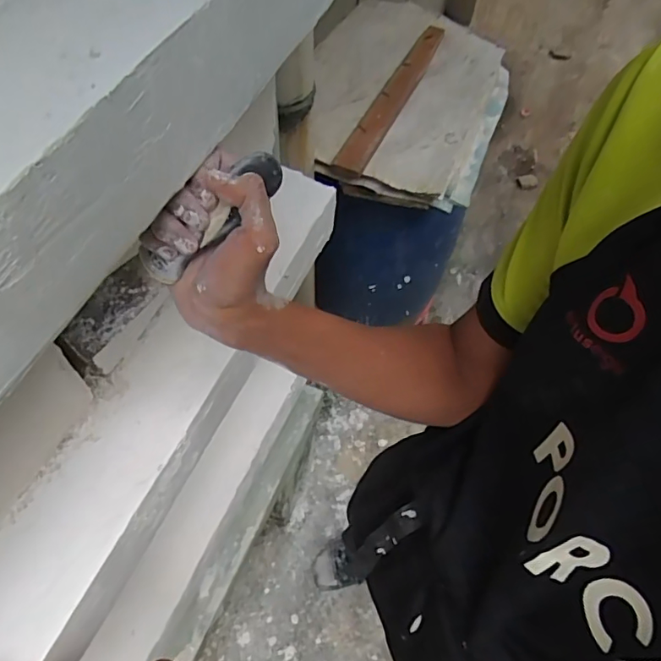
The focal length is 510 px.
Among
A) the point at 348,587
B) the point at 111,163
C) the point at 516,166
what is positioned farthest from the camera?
the point at 516,166

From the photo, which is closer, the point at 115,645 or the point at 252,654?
the point at 115,645

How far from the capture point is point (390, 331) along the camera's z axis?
41.4 cm

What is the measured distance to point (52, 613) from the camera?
14.31 inches

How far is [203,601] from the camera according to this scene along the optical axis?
0.854 m

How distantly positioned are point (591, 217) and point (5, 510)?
0.453 m

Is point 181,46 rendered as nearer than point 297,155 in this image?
Yes

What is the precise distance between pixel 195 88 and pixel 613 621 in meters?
0.377

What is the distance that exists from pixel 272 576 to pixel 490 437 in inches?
43.70

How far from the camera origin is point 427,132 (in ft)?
3.224

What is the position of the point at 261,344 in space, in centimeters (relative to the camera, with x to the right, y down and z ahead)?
(-4.9, 1.0, 36.3)

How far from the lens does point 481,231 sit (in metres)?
1.980

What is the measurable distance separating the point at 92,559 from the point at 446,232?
104.1 cm

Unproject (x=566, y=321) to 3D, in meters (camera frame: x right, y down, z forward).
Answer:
(0.138, -0.005, 0.301)

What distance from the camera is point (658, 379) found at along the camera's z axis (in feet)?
0.788

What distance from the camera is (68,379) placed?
436 mm

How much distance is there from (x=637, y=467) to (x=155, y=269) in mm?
302

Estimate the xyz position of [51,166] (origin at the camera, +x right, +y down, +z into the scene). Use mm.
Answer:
(-110, -65, 203)

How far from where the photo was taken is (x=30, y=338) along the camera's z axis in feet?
0.749

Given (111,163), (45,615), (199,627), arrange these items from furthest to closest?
(199,627)
(45,615)
(111,163)

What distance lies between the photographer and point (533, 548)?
309 mm

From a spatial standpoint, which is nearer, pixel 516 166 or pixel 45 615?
pixel 45 615

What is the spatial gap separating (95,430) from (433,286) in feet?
3.619
